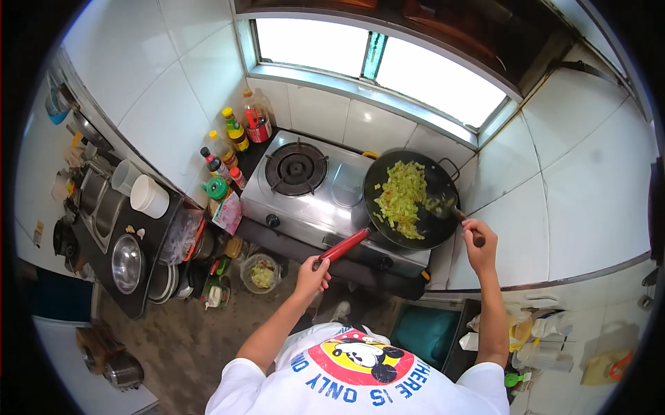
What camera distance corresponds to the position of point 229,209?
681 mm

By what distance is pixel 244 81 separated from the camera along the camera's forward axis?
68.7cm

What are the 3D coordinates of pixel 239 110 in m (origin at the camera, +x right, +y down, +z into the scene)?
(-0.410, -0.413, 0.729)

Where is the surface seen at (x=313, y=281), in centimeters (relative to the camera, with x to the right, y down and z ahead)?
(-5.9, 15.7, 45.4)

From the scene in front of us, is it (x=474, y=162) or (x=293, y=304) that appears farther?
(x=474, y=162)

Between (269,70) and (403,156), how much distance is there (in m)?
0.62

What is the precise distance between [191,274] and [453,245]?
3.860 feet

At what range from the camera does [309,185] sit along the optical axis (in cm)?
71.9

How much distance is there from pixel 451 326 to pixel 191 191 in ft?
4.03

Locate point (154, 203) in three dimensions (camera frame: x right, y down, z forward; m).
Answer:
(-0.643, -0.027, 0.527)

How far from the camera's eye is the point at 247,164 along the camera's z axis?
902mm

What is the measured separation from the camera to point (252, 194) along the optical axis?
729 millimetres

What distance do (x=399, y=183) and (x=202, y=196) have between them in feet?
2.55

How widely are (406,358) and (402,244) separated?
0.46 m

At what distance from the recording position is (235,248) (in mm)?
1182

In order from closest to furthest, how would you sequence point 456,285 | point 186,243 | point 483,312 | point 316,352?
point 316,352, point 483,312, point 456,285, point 186,243

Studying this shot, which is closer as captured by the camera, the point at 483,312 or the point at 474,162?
the point at 483,312

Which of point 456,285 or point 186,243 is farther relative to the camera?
point 186,243

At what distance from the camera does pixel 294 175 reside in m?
0.77

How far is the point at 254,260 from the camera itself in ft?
4.04

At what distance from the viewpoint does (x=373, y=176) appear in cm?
67.7

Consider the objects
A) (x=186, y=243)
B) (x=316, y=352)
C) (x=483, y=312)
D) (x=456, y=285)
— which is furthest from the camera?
(x=186, y=243)

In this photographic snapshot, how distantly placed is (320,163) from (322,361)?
2.160ft
